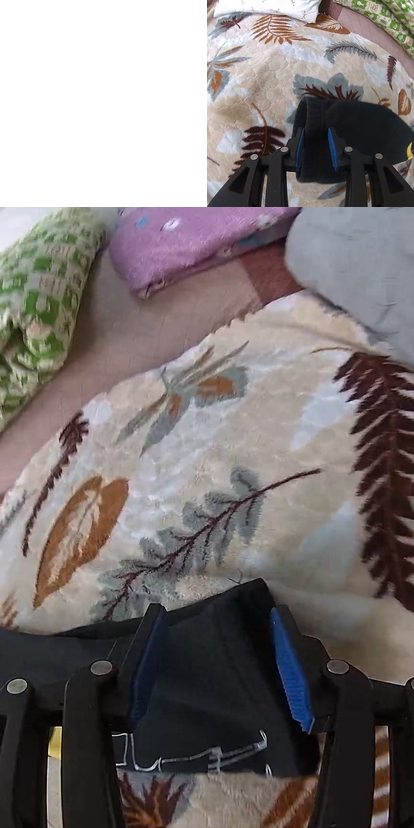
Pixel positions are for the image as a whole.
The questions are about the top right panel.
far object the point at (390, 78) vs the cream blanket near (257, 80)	the point at (390, 78)
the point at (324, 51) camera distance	217 mm
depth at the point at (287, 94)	165 mm
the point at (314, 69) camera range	195 mm
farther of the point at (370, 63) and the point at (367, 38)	the point at (367, 38)
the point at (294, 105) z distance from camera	163 mm
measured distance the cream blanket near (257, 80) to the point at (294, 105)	76 mm
